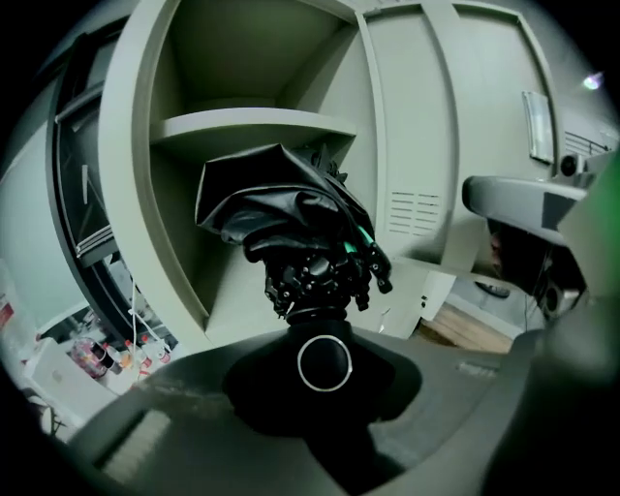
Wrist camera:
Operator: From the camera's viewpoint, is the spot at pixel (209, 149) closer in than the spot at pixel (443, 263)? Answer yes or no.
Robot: yes
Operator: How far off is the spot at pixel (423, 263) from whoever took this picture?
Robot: 18.3 cm
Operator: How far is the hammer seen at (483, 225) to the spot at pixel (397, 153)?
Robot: I can't answer that: there isn't a hammer in the photo.
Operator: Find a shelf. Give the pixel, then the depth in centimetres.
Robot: (252, 125), 11.9 cm
